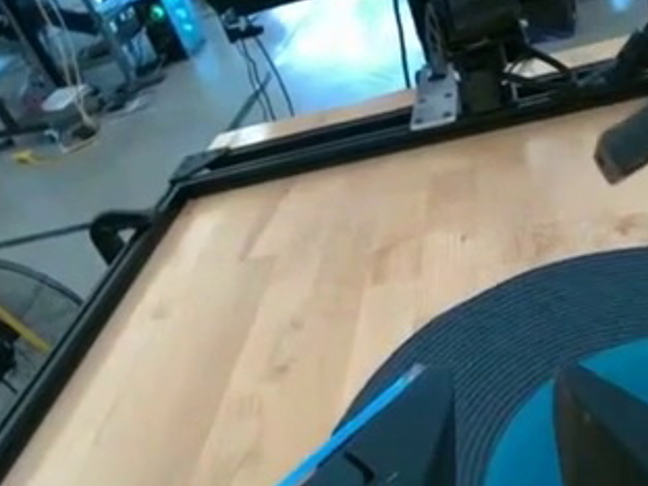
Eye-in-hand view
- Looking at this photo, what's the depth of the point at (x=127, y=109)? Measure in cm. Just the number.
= 460.8
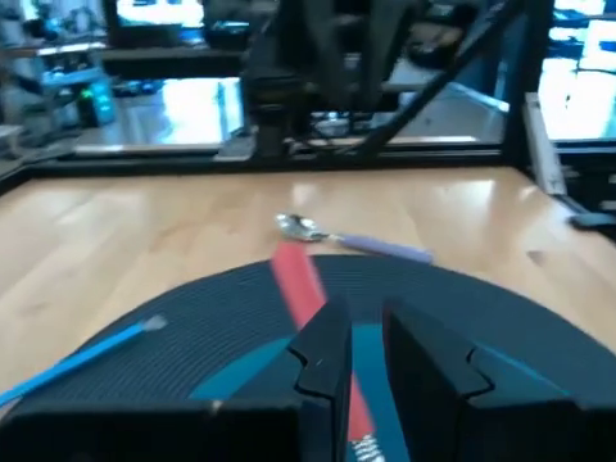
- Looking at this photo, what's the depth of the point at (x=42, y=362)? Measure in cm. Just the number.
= 28.7
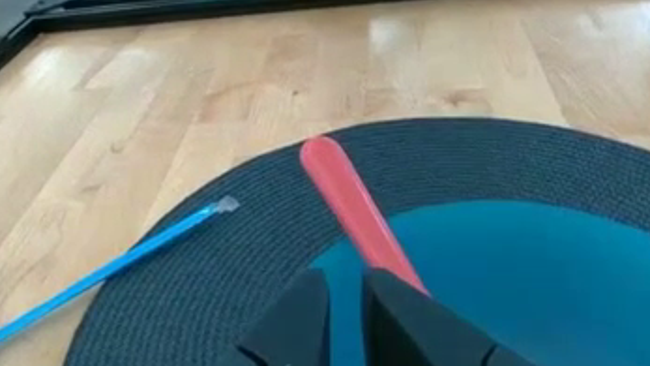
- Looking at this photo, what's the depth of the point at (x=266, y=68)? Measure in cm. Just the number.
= 55.2
